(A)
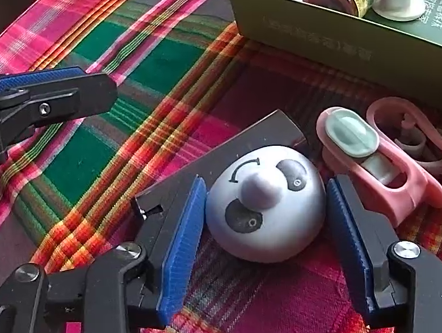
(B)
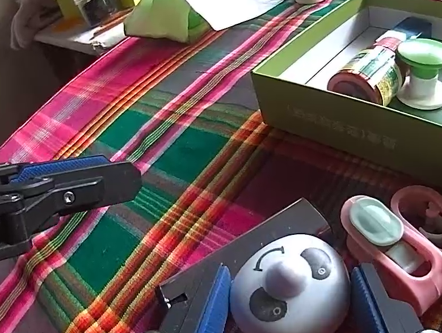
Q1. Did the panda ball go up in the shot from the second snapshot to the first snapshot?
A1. Yes.

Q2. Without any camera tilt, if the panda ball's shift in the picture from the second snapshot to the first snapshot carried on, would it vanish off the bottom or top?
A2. Top.

